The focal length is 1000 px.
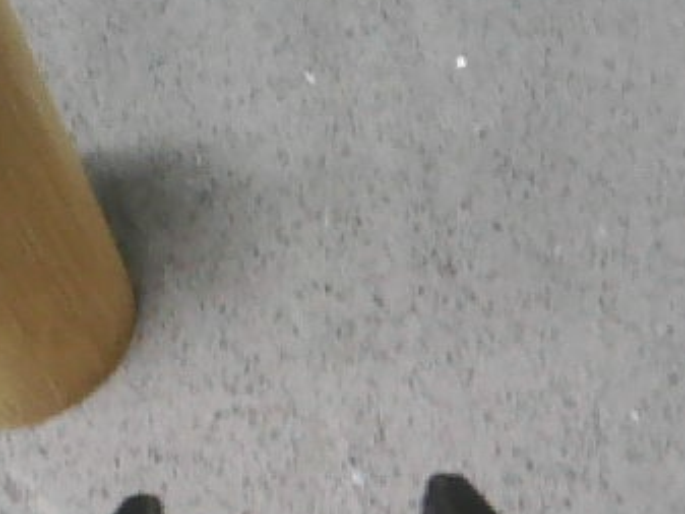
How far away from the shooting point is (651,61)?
385 mm

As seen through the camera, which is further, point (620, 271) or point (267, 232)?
point (267, 232)

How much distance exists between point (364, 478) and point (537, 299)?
83 millimetres

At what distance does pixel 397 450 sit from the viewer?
0.979 feet

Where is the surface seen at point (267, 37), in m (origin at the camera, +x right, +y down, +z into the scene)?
(-0.031, -0.090, 0.414)

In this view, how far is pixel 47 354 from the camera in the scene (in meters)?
0.29

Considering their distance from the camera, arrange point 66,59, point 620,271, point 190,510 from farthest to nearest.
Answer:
point 66,59, point 620,271, point 190,510

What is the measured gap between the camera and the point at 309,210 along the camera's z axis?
0.36 m

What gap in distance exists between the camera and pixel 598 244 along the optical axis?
13.28 inches

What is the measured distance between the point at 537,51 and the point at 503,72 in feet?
0.06

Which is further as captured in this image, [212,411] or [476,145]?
[476,145]

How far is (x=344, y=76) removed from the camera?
0.40 m

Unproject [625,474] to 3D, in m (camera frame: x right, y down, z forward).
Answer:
(0.080, 0.062, 0.288)

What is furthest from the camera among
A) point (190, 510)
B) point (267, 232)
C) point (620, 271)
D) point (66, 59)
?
point (66, 59)

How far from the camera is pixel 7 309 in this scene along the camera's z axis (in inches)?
10.45

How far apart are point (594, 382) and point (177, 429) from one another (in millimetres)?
128

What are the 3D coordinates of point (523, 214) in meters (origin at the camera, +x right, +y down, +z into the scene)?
(0.062, -0.014, 0.348)

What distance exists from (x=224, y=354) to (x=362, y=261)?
5.8 centimetres

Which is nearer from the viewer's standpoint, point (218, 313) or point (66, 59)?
point (218, 313)

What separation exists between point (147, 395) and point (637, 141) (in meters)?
0.19

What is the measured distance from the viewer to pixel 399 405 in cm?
30.8

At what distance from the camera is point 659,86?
0.38 m
